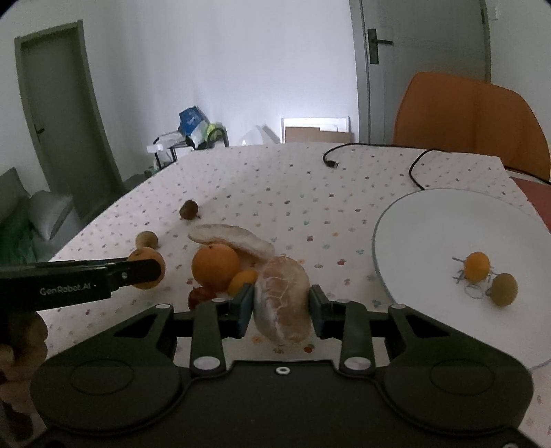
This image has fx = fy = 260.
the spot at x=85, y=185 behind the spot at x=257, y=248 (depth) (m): 1.7
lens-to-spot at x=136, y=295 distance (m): 0.2
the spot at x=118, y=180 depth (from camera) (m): 2.3
